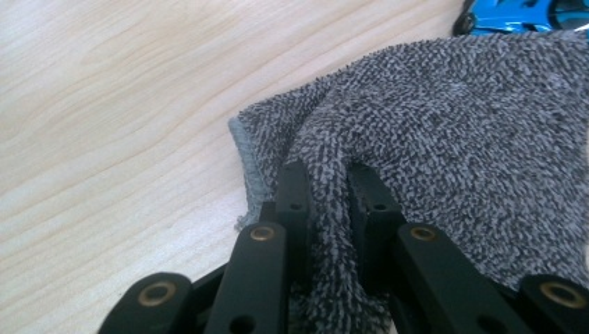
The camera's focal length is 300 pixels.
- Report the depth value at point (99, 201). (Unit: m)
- Around 0.144 m.
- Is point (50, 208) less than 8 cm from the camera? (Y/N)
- N
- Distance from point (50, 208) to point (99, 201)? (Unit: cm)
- Approximately 2.4 cm.
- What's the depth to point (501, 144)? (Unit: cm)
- 9.3 cm.
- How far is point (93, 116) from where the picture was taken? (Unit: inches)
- Point (93, 116) sits about 6.1 in away.
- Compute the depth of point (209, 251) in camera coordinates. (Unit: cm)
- Its depth is about 13.7 cm.
